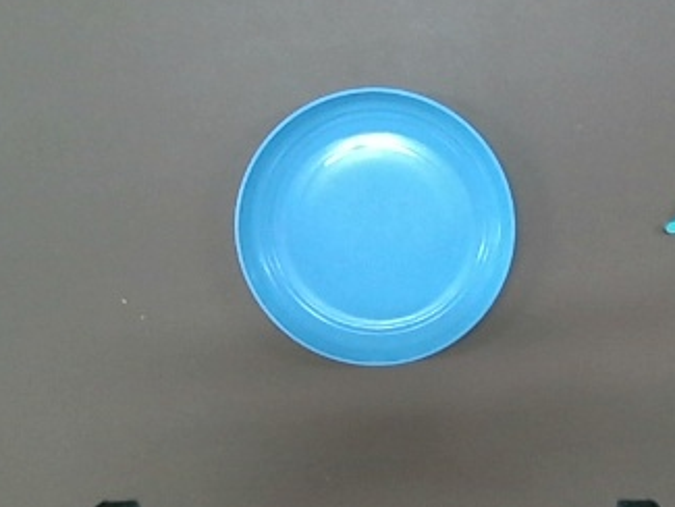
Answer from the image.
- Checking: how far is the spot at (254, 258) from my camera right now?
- I'd say 23 inches.
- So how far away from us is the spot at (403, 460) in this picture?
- Maybe 24 inches.
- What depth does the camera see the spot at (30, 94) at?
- 24 inches or so.
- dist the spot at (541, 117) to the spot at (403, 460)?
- It comes to 11 inches.
